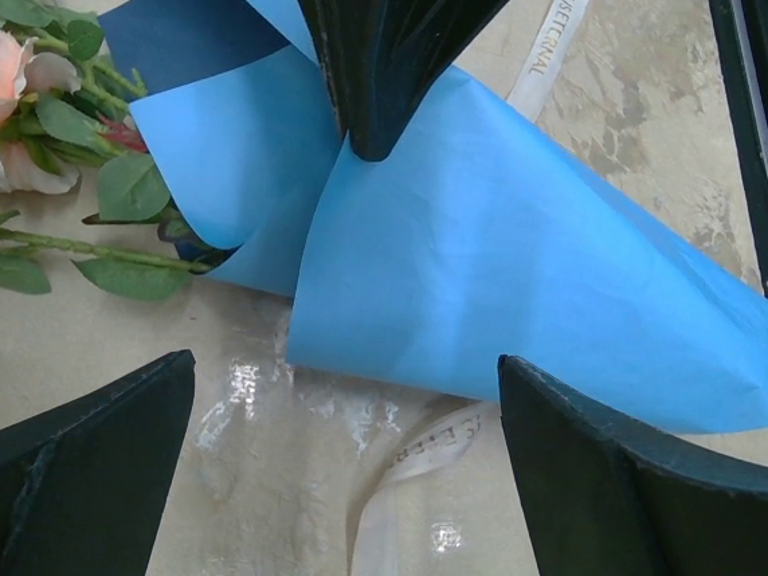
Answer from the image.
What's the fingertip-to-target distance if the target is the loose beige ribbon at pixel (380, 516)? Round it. approx. 6 inches
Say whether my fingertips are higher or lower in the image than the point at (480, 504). higher
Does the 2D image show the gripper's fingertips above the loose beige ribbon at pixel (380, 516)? yes
